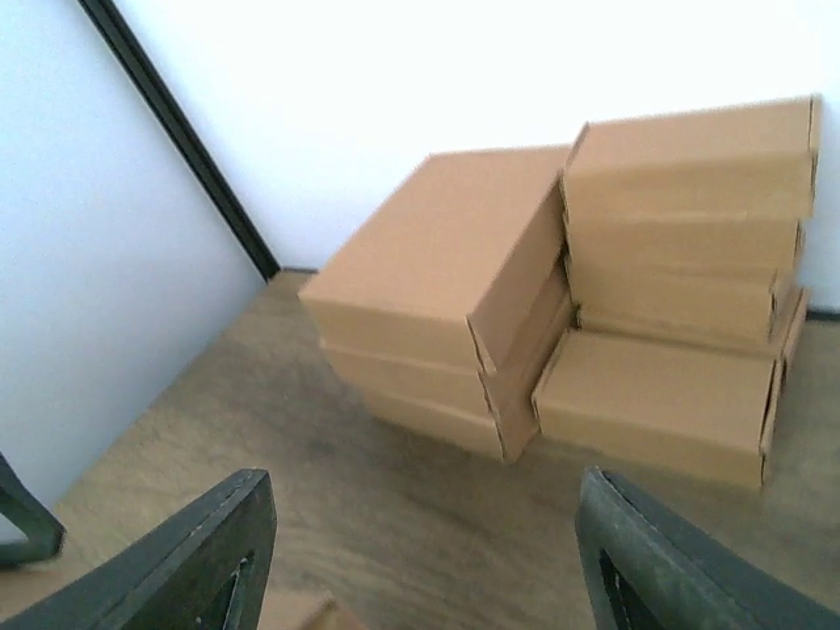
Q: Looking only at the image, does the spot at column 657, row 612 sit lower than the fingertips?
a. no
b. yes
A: b
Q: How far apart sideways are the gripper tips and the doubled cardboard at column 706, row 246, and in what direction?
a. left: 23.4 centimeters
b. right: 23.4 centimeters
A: b
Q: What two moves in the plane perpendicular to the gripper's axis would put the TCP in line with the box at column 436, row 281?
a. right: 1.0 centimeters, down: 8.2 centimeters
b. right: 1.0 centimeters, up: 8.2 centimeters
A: a
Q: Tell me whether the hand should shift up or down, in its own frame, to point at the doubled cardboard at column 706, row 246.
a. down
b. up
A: a
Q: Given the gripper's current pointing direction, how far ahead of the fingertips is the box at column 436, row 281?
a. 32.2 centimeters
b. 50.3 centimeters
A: a
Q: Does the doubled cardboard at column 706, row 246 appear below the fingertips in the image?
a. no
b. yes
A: a
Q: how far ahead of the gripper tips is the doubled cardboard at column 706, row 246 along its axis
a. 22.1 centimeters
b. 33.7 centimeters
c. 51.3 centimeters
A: b
